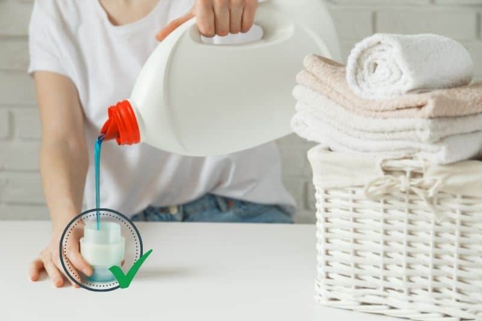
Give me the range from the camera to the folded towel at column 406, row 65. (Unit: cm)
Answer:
132.4
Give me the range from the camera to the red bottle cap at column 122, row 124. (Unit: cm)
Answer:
149.7
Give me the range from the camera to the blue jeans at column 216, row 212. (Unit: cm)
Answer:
214.6
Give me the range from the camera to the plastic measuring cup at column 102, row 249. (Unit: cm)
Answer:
155.3
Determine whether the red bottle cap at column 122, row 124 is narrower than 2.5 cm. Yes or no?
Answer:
No
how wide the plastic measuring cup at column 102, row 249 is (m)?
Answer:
0.064
